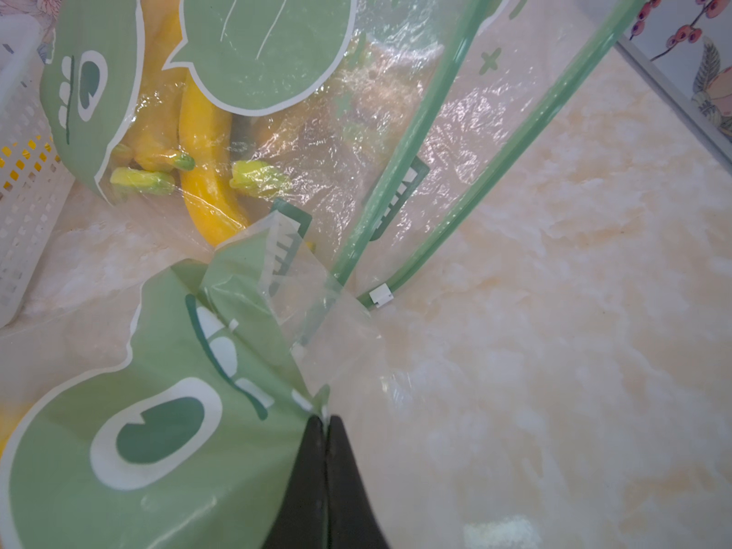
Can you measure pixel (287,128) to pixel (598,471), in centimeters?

25.8

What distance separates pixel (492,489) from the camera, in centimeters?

19.2

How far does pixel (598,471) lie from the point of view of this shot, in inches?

7.8

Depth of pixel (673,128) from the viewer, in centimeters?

29.7

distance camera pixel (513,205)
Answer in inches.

10.5

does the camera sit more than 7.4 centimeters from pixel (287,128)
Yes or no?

yes

